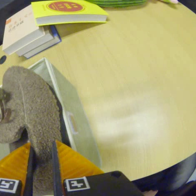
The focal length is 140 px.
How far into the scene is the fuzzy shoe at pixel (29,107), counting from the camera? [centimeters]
Approximately 14.0 cm
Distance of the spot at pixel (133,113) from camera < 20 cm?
No
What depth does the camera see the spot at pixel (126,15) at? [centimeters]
Approximately 42.5 cm
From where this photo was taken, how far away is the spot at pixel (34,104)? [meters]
Approximately 0.145 m
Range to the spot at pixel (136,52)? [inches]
Approximately 15.1 in
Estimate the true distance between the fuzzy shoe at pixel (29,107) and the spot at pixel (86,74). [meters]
Approximately 0.278 m
